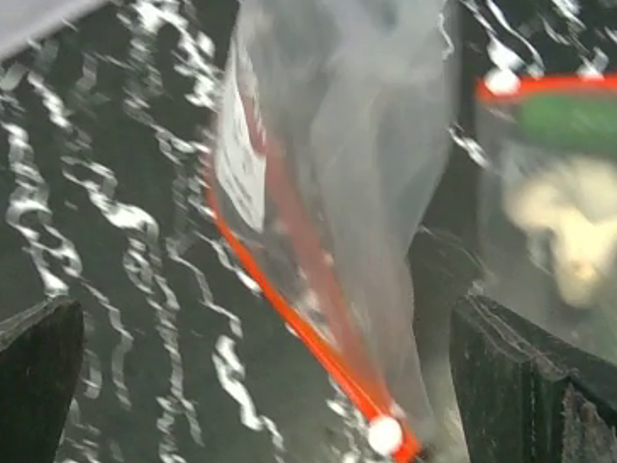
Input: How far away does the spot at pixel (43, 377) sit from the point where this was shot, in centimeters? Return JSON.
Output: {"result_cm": 11.9}
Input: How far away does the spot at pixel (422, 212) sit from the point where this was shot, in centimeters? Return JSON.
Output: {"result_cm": 36.4}
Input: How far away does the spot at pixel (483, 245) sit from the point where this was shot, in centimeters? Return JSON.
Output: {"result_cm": 35.3}
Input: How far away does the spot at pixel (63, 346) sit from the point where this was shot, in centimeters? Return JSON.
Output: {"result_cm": 13.0}
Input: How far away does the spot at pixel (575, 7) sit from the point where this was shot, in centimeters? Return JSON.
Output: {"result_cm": 38.7}
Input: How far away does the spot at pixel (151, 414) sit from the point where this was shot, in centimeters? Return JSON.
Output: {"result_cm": 36.8}
